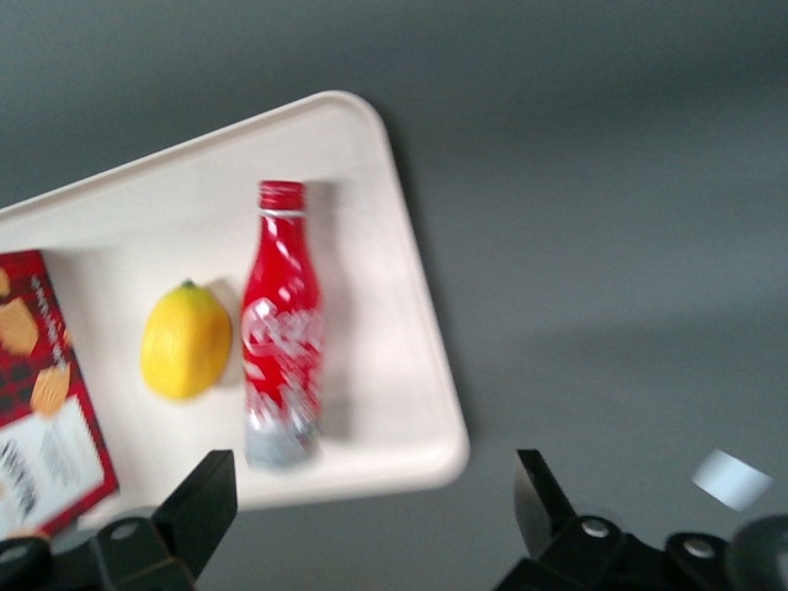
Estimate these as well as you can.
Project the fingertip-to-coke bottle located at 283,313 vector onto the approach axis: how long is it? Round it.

About 6 inches

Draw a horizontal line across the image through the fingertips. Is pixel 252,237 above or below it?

Above

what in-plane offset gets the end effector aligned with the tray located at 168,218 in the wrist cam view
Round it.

Left by 6 inches, up by 3 inches

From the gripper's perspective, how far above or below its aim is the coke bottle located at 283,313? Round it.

Up by 1 inch

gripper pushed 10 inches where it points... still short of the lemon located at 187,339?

No

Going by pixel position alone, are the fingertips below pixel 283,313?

Yes

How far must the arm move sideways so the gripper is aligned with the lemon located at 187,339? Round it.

Left by 5 inches

